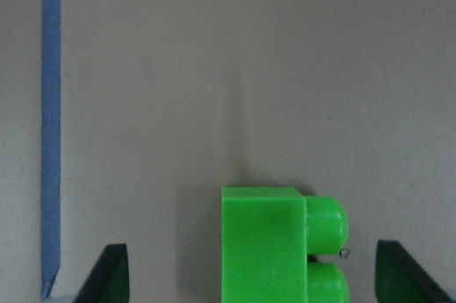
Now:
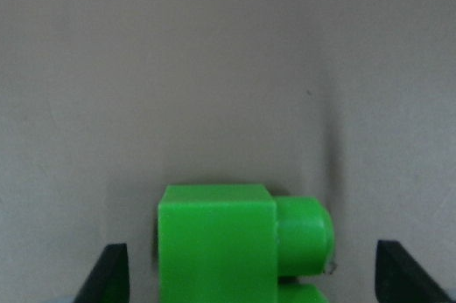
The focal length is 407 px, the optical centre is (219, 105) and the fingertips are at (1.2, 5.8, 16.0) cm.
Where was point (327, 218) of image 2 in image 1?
[343, 212]
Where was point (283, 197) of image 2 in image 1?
[310, 196]
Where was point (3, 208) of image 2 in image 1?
[100, 204]
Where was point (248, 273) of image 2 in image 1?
[286, 251]
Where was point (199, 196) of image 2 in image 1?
[249, 194]
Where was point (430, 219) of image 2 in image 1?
[423, 216]
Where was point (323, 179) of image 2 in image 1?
[340, 183]
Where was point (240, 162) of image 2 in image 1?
[277, 170]
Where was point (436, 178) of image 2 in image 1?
[427, 184]
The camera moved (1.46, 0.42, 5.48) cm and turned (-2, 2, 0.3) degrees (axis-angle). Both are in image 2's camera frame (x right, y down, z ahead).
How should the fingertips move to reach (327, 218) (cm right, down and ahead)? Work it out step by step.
Match in image 1: (343, 212)
Lens distortion: small
Without the rotation = (343, 212) rotated by (2, -2, -0.3) degrees = (327, 195)
Parallax in y = 195 - 218 = -23 px
Pixels from centre = 195 - 105 = 90 px
Depth = (focal length · move down - pixels from centre · move ahead) / parallax = (407 · 0.42 - 90 · 5.48) / (-23) = (170.94 - 493.2) / (-23) = -322.26 / (-23) = 14.0 cm
Right of the camera = (x - centre x) · depth / focal length = (327 - 219) · 14.0 / 407 = 3.7 cm
Down from the camera = (y - centre y) · depth / focal length = (218 - 105) · 14.0 / 407 = 3.9 cm
From the fingertips = (right, down, depth) - fingertips = (3.7, 3.9, 14.0) - (1.2, 5.8, 16.0) = (2.5, -1.9, -2.0) cm
Between the fingers? no
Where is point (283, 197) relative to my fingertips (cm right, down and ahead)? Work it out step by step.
Match in image 1: (310, 196)
Lens distortion: small
Without the rotation = (310, 196) rotated by (2, -2, -0.3) degrees = (295, 180)
Parallax in y = 180 - 197 = -17 px
Pixels from centre = 180 - 105 = 75 px
Depth = (focal length · move down - pixels from centre · move ahead) / parallax = (407 · 0.42 - 75 · 5.48) / (-17) = (170.94 - 411) / (-17) = -240.06 / (-17) = 14.1 cm
Right of the camera = (x - centre x) · depth / focal length = (283 - 219) · 14.1 / 407 = 2.2 cm
Down from the camera = (y - centre y) · depth / focal length = (197 - 105) · 14.1 / 407 = 3.2 cm
From the fingertips = (right, down, depth) - fingertips = (2.2, 3.2, 14.1) - (1.2, 5.8, 16.0) = (1.0, -2.6, -1.9) cm
Between the fingers? no
